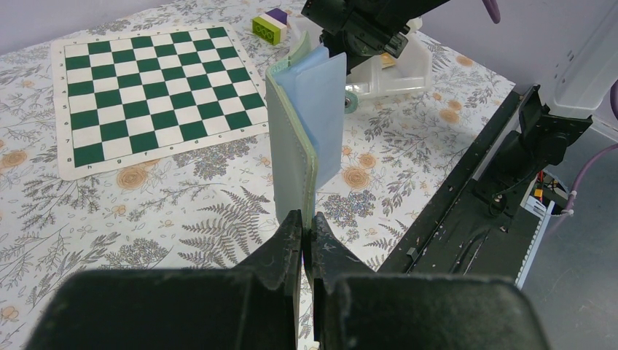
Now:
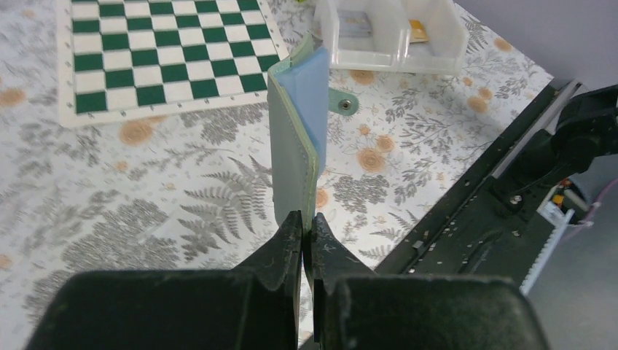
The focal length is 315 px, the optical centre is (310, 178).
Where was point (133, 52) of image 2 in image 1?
[125, 105]
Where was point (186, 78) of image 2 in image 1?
[175, 123]
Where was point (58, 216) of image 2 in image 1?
[62, 263]
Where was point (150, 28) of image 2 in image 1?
[139, 83]
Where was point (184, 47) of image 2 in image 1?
[171, 96]
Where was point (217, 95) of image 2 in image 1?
[206, 135]
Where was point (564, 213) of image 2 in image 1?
[546, 205]
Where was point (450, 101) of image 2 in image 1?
[423, 116]
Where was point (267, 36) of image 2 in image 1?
[247, 77]
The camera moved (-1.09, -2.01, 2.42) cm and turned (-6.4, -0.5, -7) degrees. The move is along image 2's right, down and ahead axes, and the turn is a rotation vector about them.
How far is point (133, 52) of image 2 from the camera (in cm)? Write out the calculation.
Match in image 1: (125, 105)
Lens distortion: small
With the camera's turn undone = (125, 105) rotated by (6.4, 0.5, 7) degrees = (135, 44)
Disparity in y = 44 - 52 = -8 px, too small to triangulate
Estimated depth ≈ 46.6 cm
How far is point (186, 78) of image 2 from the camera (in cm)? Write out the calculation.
Match in image 1: (175, 123)
Lens distortion: small
With the camera's turn undone = (175, 123) rotated by (6.4, 0.5, 7) degrees = (184, 70)
Disparity in y = 70 - 78 = -8 px, too small to triangulate
Estimated depth ≈ 46.3 cm
